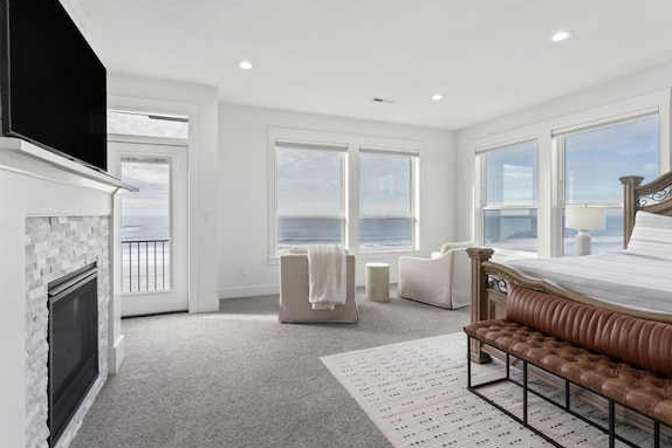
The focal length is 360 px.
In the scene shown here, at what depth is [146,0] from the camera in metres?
2.59

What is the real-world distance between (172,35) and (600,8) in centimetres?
336

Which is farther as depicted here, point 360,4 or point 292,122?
point 292,122

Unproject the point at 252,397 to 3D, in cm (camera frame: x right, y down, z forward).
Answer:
(-54, 111, 238)

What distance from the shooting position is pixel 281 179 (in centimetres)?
546

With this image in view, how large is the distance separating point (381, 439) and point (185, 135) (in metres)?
3.83

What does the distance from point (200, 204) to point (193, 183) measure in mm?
261

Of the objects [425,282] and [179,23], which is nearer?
[179,23]

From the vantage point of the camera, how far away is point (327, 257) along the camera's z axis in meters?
3.84

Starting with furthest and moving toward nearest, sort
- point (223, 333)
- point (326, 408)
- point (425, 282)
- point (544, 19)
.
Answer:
1. point (425, 282)
2. point (223, 333)
3. point (544, 19)
4. point (326, 408)

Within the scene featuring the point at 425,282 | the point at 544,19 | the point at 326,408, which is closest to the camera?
the point at 326,408

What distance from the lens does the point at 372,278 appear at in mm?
4814

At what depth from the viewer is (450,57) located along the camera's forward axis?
11.3 feet

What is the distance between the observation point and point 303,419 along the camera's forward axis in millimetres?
2118

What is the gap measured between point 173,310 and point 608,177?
541 centimetres

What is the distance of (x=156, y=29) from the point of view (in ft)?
9.87

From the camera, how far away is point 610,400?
5.22 ft

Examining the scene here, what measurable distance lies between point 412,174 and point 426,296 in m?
2.52

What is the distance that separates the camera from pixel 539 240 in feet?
16.4

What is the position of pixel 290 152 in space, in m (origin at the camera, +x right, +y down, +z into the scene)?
(-0.68, -1.09, 5.49)

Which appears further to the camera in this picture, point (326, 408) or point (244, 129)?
point (244, 129)

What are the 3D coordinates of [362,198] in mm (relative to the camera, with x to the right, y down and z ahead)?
(442, -431, 5977)

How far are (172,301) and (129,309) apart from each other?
1.47 ft
